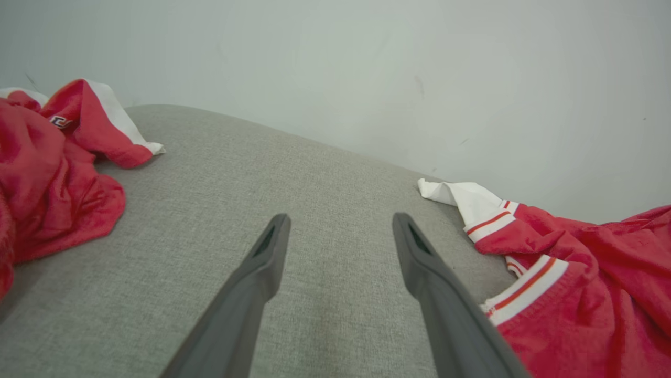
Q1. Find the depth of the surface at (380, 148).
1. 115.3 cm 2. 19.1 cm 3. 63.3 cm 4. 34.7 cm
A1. 3

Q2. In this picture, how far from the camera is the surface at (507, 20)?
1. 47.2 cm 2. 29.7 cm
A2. 1

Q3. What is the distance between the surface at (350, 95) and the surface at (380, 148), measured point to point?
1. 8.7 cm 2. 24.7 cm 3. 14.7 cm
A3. 3

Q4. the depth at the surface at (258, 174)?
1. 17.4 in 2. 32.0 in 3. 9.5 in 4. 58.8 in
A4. 3

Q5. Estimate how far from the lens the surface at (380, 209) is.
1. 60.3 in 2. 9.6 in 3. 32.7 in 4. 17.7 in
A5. 2

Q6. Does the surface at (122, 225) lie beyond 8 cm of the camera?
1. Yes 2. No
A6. 1

